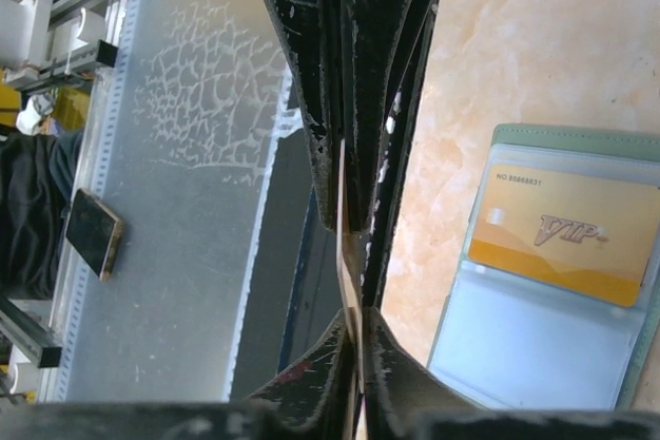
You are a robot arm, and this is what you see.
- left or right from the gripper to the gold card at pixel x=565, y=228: right
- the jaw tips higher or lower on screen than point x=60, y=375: higher
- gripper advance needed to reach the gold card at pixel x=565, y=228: 2.8 inches
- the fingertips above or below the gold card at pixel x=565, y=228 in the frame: below
